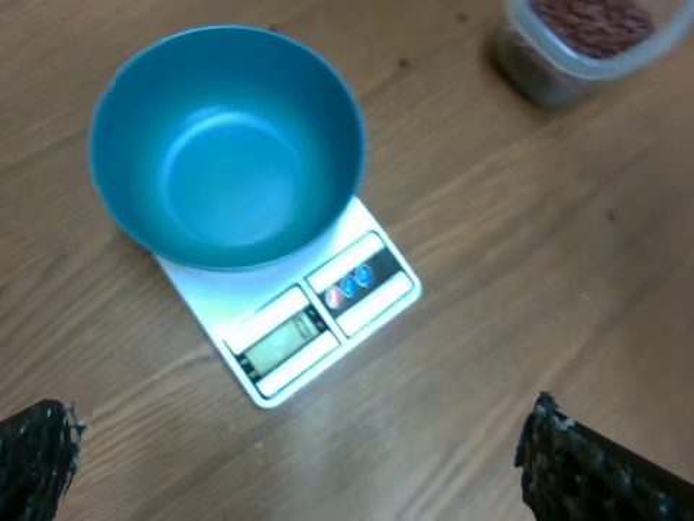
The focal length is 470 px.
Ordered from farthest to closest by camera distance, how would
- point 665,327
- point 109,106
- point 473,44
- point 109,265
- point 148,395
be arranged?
point 473,44, point 665,327, point 109,265, point 148,395, point 109,106

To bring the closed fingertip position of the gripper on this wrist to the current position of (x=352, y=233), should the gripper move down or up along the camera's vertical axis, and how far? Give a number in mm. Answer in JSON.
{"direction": "up", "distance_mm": 54}

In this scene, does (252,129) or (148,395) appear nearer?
(148,395)

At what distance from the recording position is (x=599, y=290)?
1.338 feet

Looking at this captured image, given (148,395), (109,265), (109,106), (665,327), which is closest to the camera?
(109,106)

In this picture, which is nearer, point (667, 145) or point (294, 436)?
point (294, 436)

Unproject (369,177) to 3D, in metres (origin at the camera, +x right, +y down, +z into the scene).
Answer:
(0.018, -0.070, 0.403)

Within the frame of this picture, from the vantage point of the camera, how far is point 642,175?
449 mm

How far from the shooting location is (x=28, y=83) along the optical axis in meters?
0.38

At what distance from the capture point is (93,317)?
332 mm

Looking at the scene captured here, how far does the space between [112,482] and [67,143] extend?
266 millimetres

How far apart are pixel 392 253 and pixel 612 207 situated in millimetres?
213

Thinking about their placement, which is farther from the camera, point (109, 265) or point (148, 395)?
point (109, 265)

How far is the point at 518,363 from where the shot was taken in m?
0.38

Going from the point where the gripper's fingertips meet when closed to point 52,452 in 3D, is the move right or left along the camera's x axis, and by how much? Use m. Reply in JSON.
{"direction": "left", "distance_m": 0.046}

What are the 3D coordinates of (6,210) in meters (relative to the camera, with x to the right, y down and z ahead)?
(-0.267, -0.039, 0.343)

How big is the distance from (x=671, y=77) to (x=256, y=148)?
1.380ft

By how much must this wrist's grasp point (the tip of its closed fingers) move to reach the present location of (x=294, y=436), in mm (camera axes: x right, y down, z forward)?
(-28, 92, 238)

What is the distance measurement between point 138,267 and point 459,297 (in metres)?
0.25

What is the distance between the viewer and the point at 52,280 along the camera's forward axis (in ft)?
1.10

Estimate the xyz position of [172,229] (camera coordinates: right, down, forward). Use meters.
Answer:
(-0.122, -0.022, 0.319)

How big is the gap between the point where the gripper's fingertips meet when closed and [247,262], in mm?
229

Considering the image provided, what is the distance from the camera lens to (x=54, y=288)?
1.091ft

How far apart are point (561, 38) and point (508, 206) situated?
0.15 metres

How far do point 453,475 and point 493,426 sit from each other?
4.8 centimetres

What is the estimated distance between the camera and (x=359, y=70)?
434 mm

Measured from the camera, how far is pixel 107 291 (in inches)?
13.35
